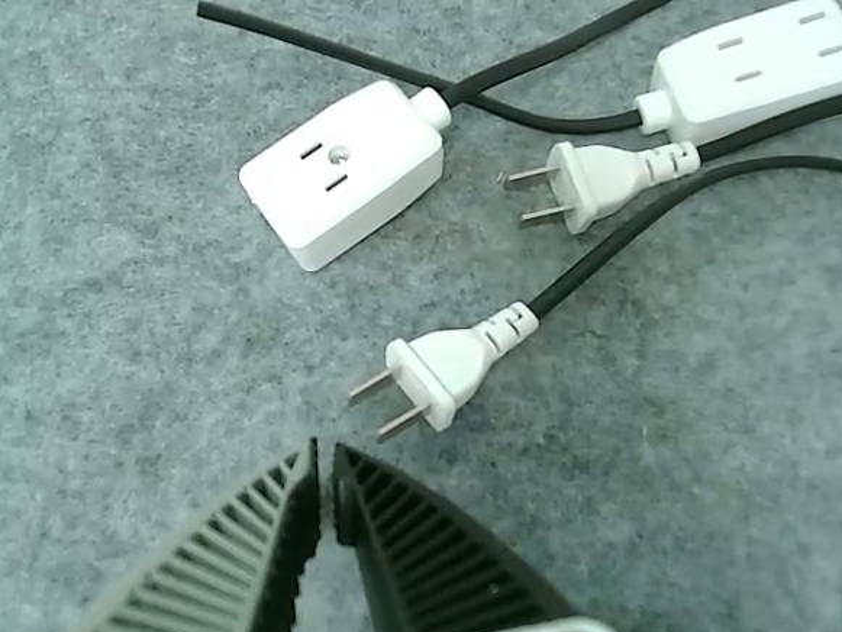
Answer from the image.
Q1. I'd like to know the width of the socket.
A1. About 0.029 m.

Q2. Need to know how long the socket is before moving on.
A2. About 0.050 m.

Q3. What's the camera's distance to the two-prong plug?
A3. About 0.142 m.

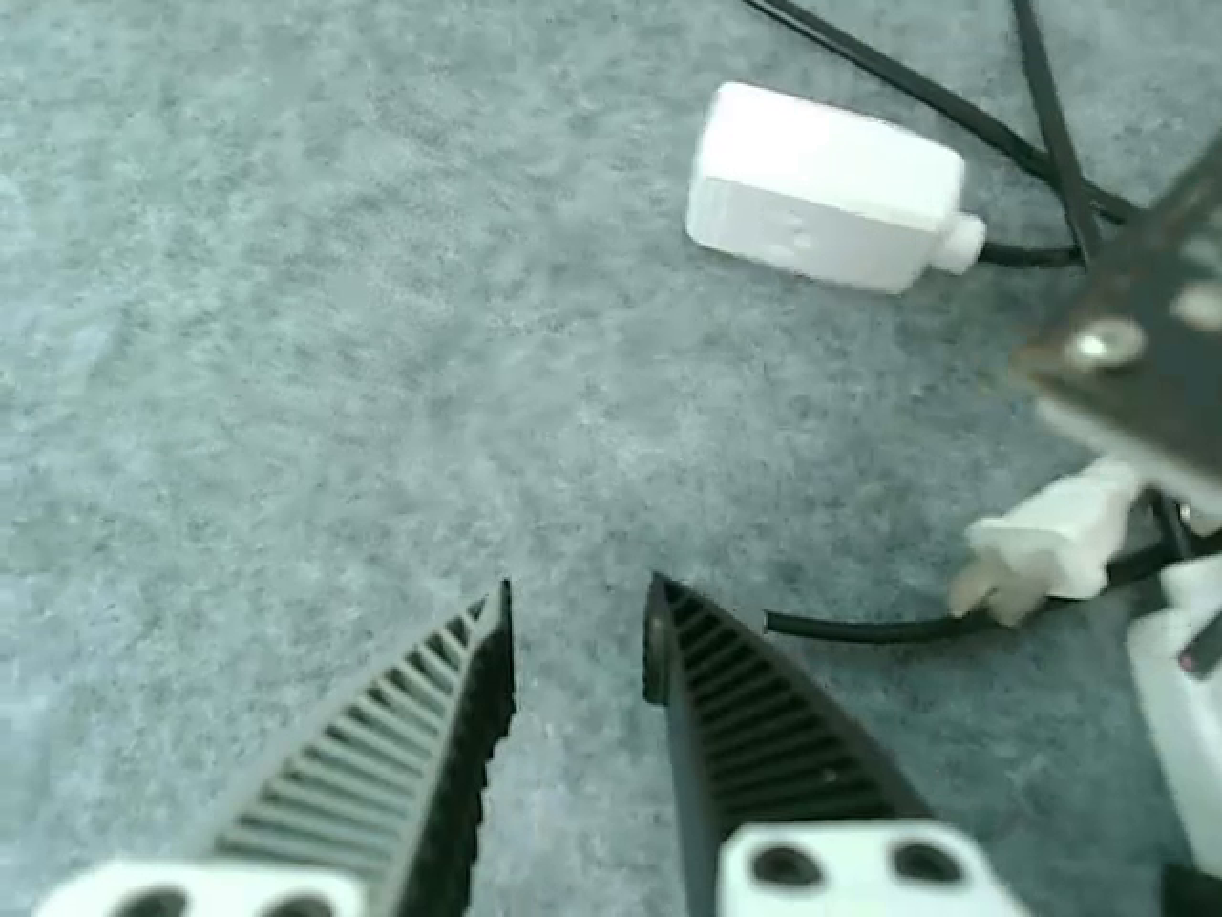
Q4. I'd like to know the width of the loose white plug.
A4. About 0.018 m.

Q5. What's the camera's distance to the loose white plug?
A5. About 0.138 m.

